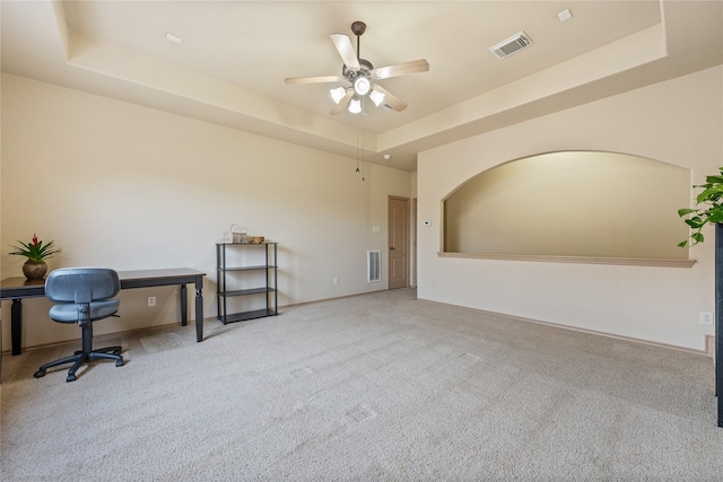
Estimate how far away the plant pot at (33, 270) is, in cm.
296.5
